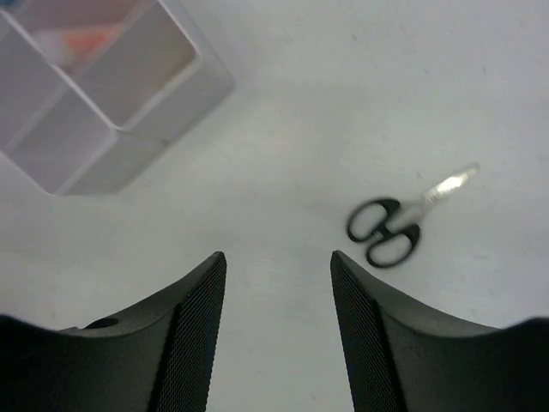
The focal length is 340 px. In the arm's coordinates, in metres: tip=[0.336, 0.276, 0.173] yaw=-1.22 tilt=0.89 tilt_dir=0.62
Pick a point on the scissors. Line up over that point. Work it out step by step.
Scissors: at (403, 218)
Going straight down, the gripper lands at: (334, 225)
Offset right in the picture ≈ 0.058 m
Offset up in the picture ≈ 0.007 m
Picture right, in the arm's axes = (cos(yaw), sin(yaw)) = (cos(-1.22), sin(-1.22)) = (0.344, -0.939)
Picture up, in the arm's axes = (-sin(yaw), cos(yaw)) = (0.939, 0.344)
Move = offset right × picture right + offset up × picture up = 0.058 × (0.344, -0.939) + 0.007 × (0.939, 0.344) = (0.027, -0.052) m
Target = tip + move = (0.336, 0.276) + (0.027, -0.052) = (0.363, 0.224) m
Distance to move = √(0.027² + (-0.052)²) = 0.059 m
Already lined up (within 0.02 m)? 0.059 ≥ 0.02, so no
